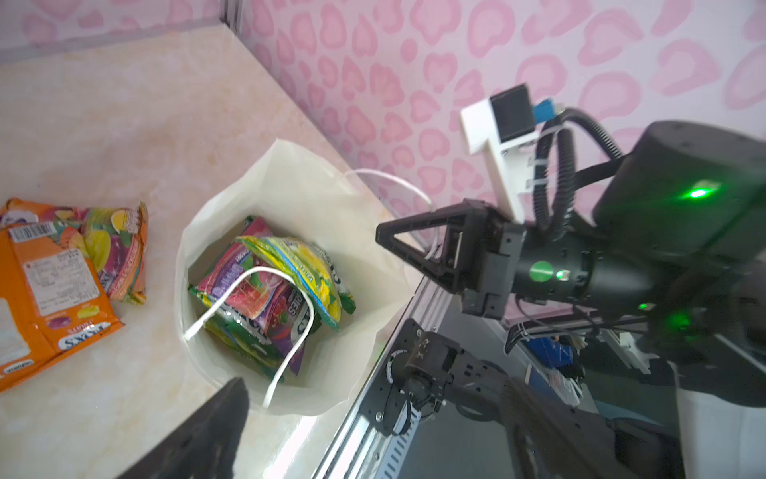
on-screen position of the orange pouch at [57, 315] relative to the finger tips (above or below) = above
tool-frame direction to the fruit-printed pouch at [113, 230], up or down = down
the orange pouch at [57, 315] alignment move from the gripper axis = 34.8 centimeters left / 11.6 centimeters down
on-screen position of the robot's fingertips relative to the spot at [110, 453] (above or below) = above
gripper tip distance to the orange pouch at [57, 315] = 40.6 centimeters
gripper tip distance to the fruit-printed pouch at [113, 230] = 42.0 centimeters
